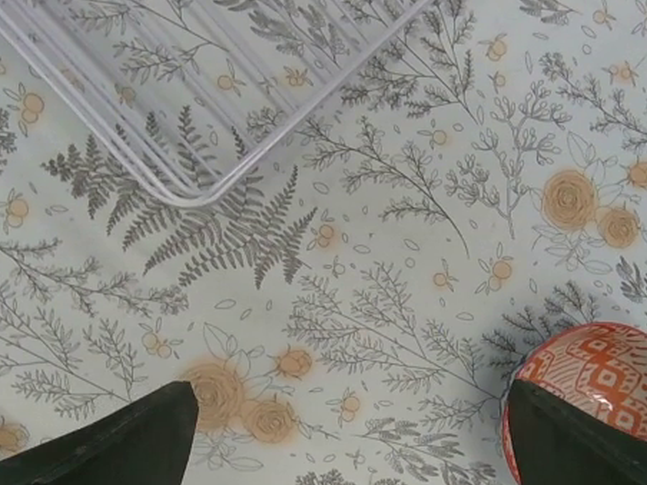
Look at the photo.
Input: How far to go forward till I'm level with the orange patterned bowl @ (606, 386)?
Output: 4.9 inches
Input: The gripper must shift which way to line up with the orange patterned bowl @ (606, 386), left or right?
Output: right
